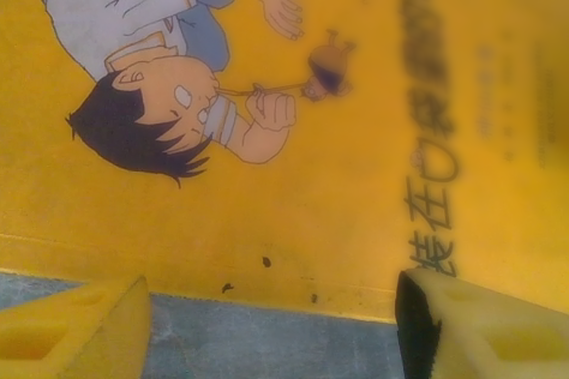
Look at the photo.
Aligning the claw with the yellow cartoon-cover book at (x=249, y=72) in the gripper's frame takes 0.3 inches to the left and 1.1 inches up.
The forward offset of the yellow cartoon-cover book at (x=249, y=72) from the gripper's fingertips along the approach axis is 2.1 inches.
